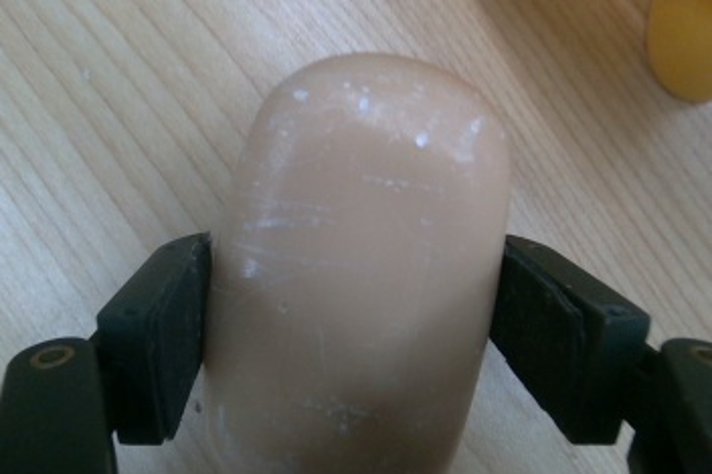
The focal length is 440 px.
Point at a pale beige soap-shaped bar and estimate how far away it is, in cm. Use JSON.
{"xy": [359, 235], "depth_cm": 7.5}
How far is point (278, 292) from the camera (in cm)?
7.8
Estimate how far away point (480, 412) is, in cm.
10.5
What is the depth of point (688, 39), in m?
0.09
